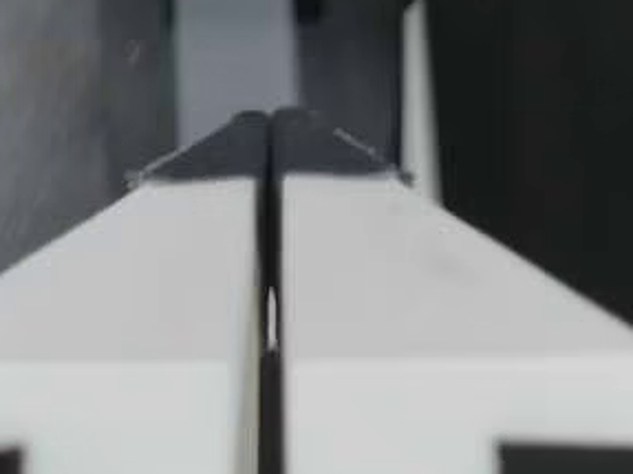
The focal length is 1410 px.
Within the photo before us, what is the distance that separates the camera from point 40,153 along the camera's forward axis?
0.28 m

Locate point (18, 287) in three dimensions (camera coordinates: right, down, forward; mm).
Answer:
(-17, 3, 80)

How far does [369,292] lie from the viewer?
0.08m

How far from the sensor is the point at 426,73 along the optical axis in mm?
277

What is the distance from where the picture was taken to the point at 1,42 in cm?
28.3

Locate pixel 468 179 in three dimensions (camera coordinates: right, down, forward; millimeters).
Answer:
(30, -11, 278)

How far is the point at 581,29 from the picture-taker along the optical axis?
0.27 m

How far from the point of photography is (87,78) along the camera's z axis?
282 mm

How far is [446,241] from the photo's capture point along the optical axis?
0.09 metres

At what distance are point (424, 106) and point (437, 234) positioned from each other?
0.19 meters

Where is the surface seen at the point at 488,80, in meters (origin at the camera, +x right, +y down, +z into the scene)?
(0.034, -0.031, 0.276)

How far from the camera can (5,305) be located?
7.7 cm

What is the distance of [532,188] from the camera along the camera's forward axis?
0.28m
